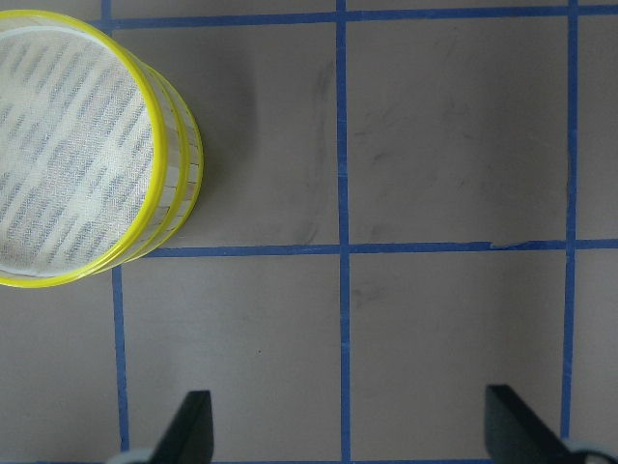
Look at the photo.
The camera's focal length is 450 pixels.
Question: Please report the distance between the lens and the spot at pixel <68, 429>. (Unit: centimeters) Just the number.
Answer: 48.9

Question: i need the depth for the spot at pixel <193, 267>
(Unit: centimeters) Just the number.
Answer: 47.3

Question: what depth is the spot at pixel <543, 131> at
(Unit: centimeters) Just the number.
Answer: 45.6

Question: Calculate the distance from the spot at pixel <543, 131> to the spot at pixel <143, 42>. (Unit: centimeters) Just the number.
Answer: 42.0

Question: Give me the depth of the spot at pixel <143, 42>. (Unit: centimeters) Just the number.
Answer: 45.7

